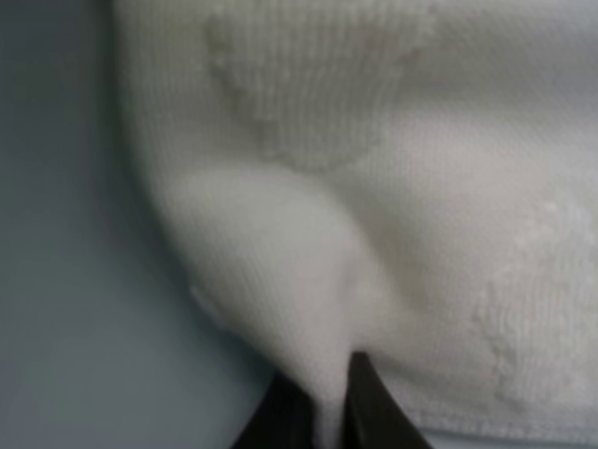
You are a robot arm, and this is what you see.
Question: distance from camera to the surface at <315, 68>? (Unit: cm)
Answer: Approximately 9.8 cm

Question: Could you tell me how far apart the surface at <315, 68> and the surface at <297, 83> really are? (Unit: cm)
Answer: Approximately 0.4 cm

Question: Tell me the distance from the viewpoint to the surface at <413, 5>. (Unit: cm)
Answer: Approximately 9.5 cm

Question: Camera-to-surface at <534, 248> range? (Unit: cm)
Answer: Approximately 10.5 cm

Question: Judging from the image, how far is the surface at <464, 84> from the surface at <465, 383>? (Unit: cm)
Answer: Approximately 5.4 cm

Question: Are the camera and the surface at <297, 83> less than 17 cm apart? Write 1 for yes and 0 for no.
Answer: 1

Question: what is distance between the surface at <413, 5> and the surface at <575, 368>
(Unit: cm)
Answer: Approximately 7.1 cm

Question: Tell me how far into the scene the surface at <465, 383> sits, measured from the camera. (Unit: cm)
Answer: Approximately 11.0 cm

